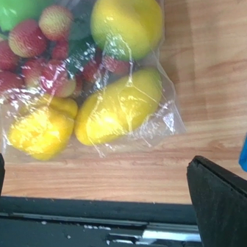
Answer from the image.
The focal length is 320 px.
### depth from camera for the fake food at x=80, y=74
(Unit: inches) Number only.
12.9

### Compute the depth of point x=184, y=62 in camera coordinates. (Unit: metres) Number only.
0.367

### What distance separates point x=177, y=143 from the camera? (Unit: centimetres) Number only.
39.0

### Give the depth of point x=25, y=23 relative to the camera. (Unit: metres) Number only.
0.332

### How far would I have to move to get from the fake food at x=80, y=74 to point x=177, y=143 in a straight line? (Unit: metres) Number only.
0.147

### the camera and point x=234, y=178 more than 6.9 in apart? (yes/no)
No.

